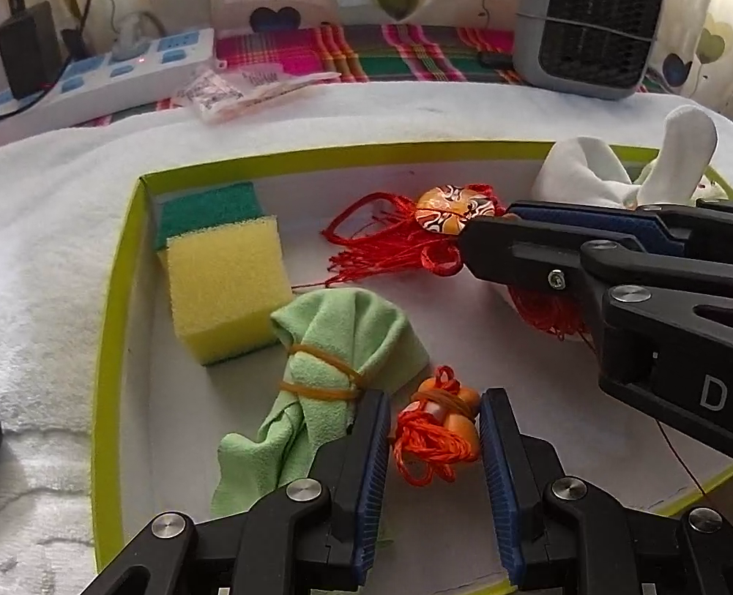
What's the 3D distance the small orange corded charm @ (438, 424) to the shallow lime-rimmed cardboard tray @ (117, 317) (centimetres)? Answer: 9.7 centimetres
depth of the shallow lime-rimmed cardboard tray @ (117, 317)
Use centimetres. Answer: 11.9 centimetres
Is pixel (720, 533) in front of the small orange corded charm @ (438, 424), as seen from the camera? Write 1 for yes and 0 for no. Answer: 1
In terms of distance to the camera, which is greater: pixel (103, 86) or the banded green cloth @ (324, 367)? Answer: pixel (103, 86)
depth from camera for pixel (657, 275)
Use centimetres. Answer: 7.3 centimetres
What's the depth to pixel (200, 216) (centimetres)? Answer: 14.5 centimetres
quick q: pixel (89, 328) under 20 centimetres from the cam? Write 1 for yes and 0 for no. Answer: 1
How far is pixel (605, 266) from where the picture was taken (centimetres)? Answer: 8.0 centimetres
